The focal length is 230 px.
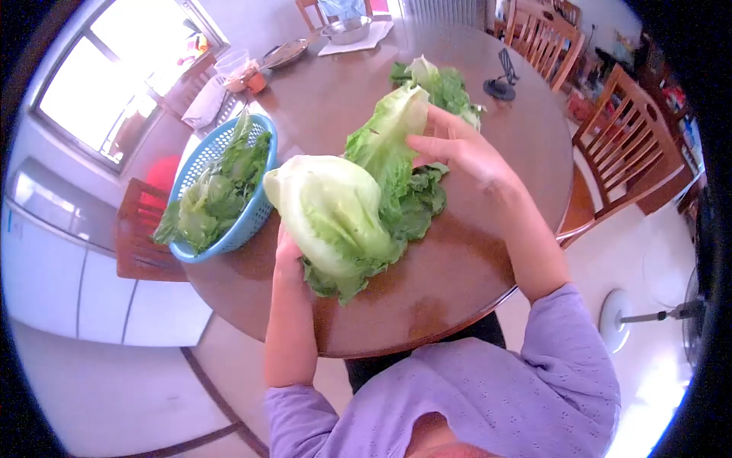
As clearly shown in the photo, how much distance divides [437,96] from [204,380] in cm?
190.2

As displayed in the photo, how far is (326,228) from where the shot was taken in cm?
16.7

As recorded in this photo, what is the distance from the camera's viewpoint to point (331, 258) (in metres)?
0.19

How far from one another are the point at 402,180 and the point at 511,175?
0.13 m

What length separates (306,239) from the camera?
16.7 cm

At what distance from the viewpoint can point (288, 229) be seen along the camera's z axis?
159 mm

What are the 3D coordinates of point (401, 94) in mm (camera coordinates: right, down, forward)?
(47, -158, 209)

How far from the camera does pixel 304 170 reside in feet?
0.50

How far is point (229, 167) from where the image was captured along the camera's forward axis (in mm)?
363

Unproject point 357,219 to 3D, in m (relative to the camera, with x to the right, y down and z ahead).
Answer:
(0.000, -0.017, 0.169)

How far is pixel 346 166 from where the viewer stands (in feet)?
0.56

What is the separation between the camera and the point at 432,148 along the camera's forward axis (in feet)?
0.71

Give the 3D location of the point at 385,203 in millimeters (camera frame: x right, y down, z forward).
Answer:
(30, -43, 245)

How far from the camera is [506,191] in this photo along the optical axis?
215 millimetres

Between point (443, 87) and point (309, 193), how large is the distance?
1.255ft
